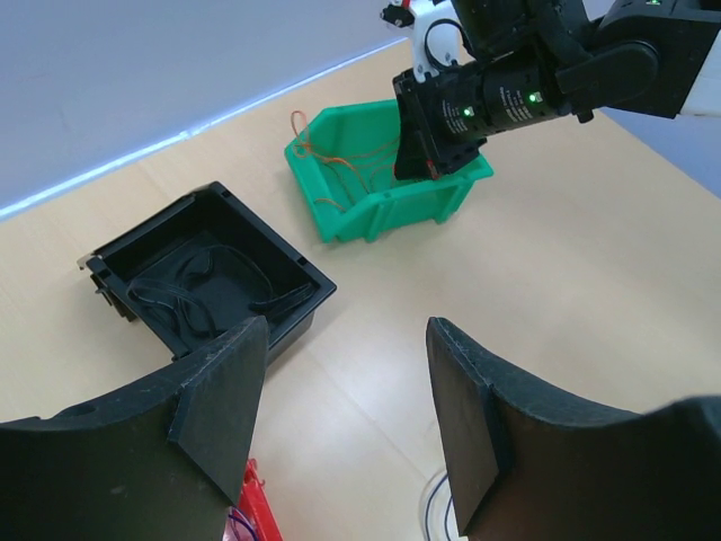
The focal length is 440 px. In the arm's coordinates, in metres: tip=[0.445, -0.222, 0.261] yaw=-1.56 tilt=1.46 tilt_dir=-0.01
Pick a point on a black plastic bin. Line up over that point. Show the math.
Black plastic bin: pixel (201, 267)
Going straight down, the gripper lands at: (304, 459)
Error right in the picture ≈ -0.108 m
Error up in the picture ≈ 0.161 m
Picture right, in the arm's axes = (cos(yaw), sin(yaw)) = (cos(-1.56), sin(-1.56)) = (0.011, -1.000)
Picture up, in the arm's axes = (-sin(yaw), cos(yaw)) = (1.000, 0.011)
Move = error right × picture right + error up × picture up = -0.108 × (0.011, -1.000) + 0.161 × (1.000, 0.011) = (0.160, 0.110) m
New position = tip + move = (0.445, -0.222) + (0.160, 0.110) = (0.605, -0.112) m
Length of the move = √(0.160² + 0.110²) = 0.194 m
Already lined up (within 0.02 m)? 0.194 ≥ 0.02, so no
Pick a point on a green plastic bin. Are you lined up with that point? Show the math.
Green plastic bin: pixel (349, 213)
Going straight down, the gripper lands at: (304, 459)
Error right in the picture ≈ 0.024 m
Error up in the picture ≈ 0.207 m
Picture right, in the arm's axes = (cos(yaw), sin(yaw)) = (cos(-1.56), sin(-1.56)) = (0.011, -1.000)
Picture up, in the arm's axes = (-sin(yaw), cos(yaw)) = (1.000, 0.011)
Move = error right × picture right + error up × picture up = 0.024 × (0.011, -1.000) + 0.207 × (1.000, 0.011) = (0.207, -0.022) m
New position = tip + move = (0.445, -0.222) + (0.207, -0.022) = (0.652, -0.244) m
Length of the move = √(0.207² + (-0.022)²) = 0.208 m
Lined up (within 0.02 m)? 0.208 ≥ 0.02, so no
